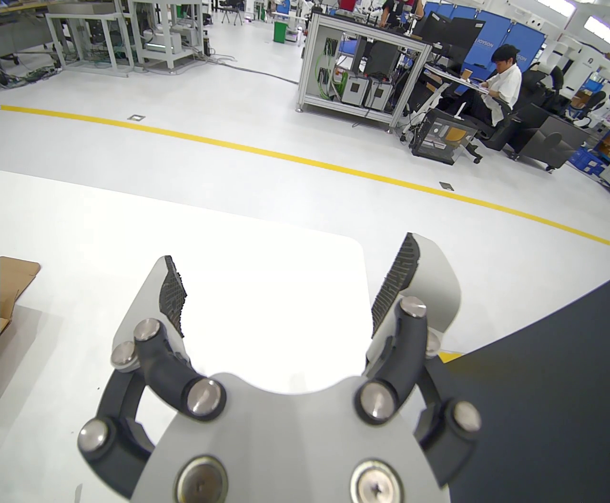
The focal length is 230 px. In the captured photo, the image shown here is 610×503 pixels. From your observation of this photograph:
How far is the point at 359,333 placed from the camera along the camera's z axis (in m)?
0.322

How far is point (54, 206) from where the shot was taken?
1.253 feet

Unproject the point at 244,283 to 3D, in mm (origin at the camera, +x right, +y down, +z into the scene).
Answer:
(-86, 58, 346)

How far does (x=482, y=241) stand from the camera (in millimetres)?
1593

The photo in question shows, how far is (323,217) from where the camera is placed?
147.5cm

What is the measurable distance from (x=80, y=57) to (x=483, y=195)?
16.976 feet

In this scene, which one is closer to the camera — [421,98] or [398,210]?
[398,210]

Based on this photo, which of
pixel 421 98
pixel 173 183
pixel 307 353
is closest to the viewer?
pixel 307 353

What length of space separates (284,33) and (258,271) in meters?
6.858

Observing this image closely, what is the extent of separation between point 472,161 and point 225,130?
2694mm

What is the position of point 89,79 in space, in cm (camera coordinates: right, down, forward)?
(-247.5, -193.7, 242.7)

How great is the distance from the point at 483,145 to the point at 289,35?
5463 mm

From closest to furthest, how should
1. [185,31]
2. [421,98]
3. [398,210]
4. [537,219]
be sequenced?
[398,210], [537,219], [421,98], [185,31]

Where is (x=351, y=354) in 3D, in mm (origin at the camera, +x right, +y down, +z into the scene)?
(66, 145, 301)

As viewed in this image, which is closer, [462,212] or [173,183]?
[173,183]

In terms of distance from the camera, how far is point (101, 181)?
1.400 meters

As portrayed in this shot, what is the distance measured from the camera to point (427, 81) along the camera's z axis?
7.625ft

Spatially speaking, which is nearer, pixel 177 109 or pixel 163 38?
pixel 177 109

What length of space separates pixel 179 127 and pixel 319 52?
5.143 feet

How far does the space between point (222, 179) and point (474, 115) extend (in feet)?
8.403

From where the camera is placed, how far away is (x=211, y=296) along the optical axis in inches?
12.79

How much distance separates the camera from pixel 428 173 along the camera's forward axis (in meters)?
2.121

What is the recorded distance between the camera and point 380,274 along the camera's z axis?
125.9 centimetres
